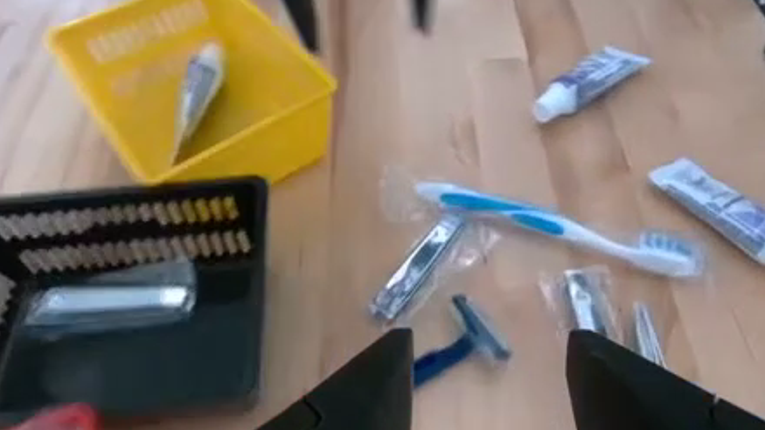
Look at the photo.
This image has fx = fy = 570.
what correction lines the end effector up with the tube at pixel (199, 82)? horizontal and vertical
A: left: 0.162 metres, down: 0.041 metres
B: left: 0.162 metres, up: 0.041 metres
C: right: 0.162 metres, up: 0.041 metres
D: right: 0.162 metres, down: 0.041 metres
B
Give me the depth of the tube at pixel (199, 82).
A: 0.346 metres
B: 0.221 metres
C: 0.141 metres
A
